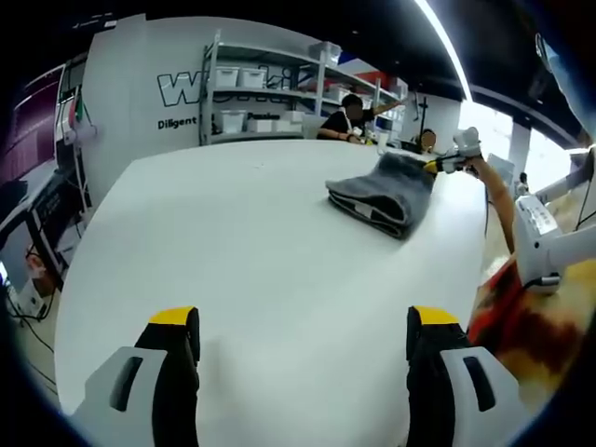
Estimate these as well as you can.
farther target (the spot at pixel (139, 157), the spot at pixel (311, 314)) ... the spot at pixel (139, 157)
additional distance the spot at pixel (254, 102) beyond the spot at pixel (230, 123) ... 0.46 m
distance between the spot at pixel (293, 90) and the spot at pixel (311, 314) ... 3.45 m
